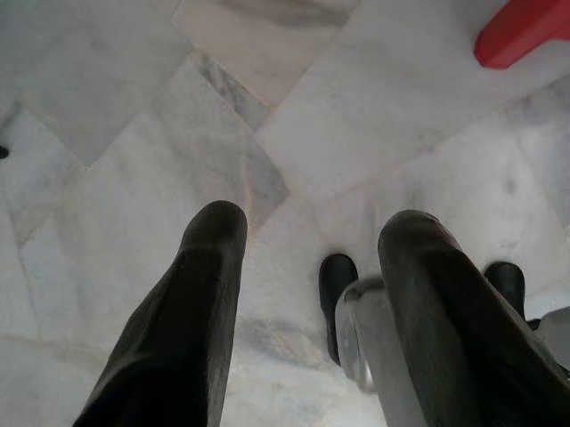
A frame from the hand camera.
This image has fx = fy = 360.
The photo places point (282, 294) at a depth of 0.66 m.
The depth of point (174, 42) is 0.69 m.
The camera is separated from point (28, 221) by 0.71 m.
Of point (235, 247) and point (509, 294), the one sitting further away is point (509, 294).
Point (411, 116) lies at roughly 0.65 m from the camera.
